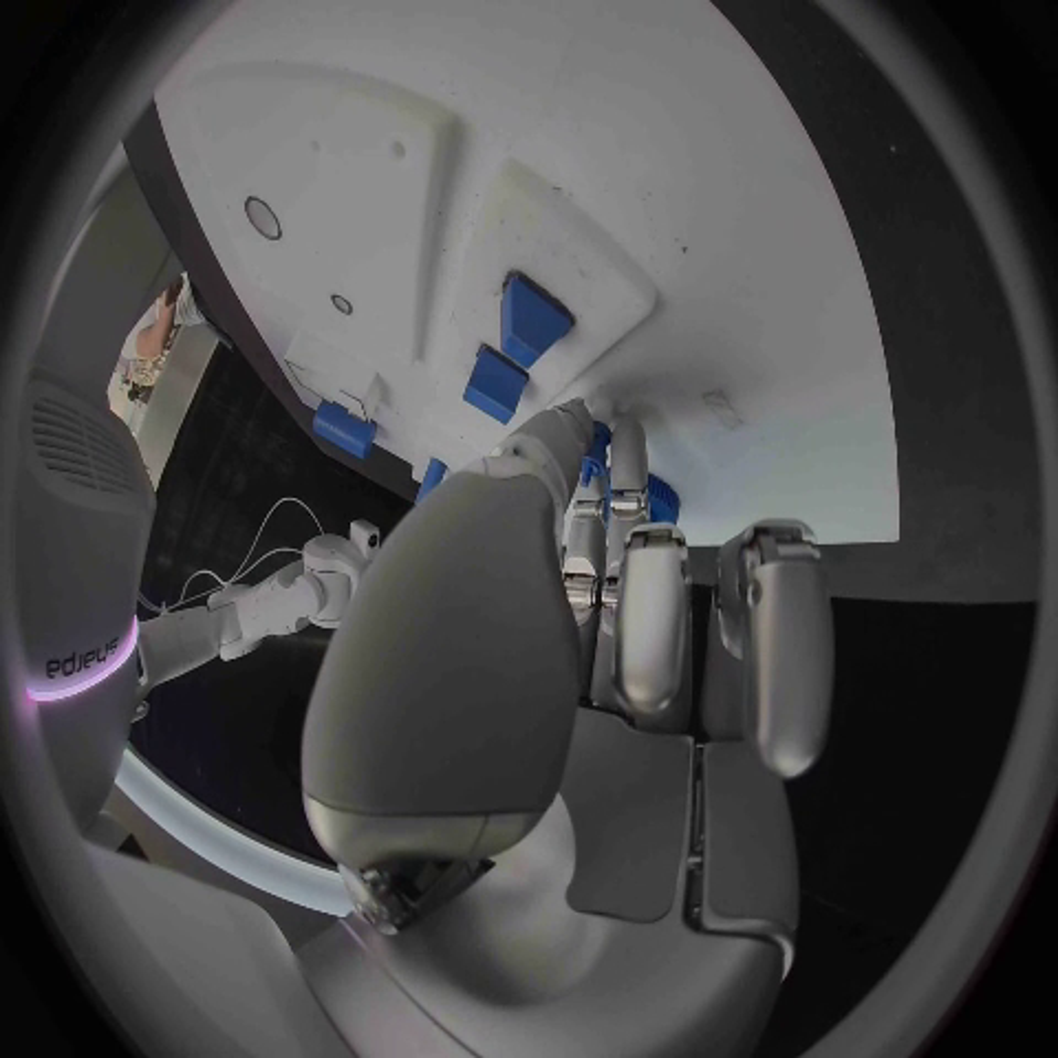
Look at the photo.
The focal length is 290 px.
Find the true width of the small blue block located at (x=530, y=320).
about 1.9 cm
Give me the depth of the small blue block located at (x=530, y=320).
about 7.7 cm
